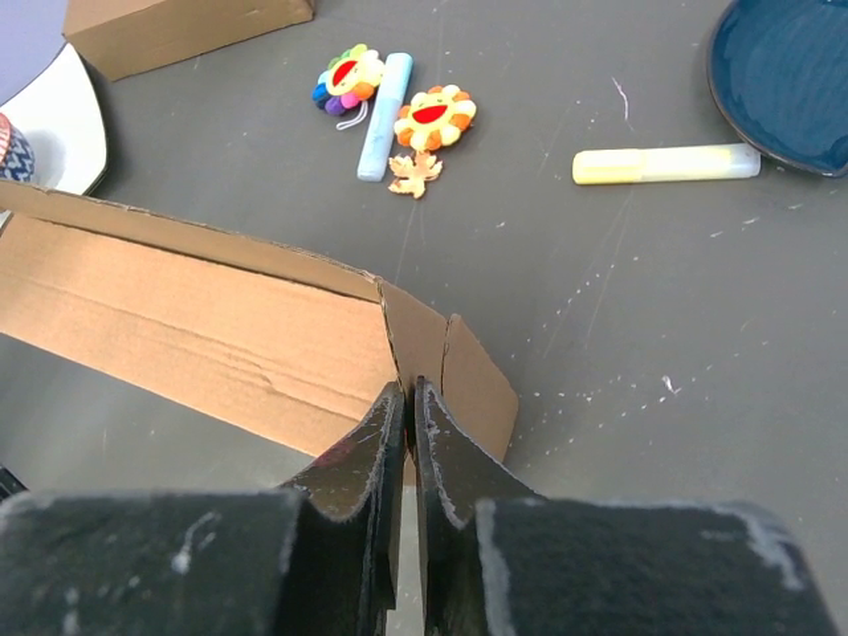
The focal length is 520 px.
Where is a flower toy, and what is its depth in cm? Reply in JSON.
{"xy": [349, 82], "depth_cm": 45.0}
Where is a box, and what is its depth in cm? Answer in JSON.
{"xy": [125, 39], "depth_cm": 53.1}
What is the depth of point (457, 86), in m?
0.44
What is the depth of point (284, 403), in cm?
18.9
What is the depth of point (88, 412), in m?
0.46
